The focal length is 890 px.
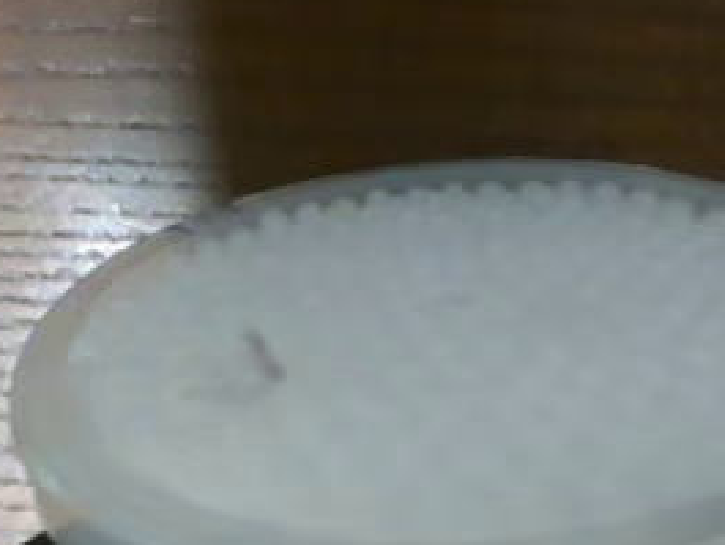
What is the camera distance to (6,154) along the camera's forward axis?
0.123m

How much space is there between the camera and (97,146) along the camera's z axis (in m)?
0.122

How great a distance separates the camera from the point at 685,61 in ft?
0.377

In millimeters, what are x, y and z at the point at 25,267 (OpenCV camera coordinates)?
(-46, -1, 129)

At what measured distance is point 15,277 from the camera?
129 millimetres

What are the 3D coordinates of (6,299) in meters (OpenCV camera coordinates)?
(-0.050, 0.004, 0.131)

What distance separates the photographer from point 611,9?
0.113m

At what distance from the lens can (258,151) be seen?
122 millimetres

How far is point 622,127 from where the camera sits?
0.118 meters

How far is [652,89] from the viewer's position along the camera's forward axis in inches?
4.58

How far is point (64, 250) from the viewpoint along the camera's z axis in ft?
0.419

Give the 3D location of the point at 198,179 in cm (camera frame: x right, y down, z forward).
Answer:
(-2.2, -1.3, 12.3)

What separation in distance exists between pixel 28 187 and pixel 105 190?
10 mm
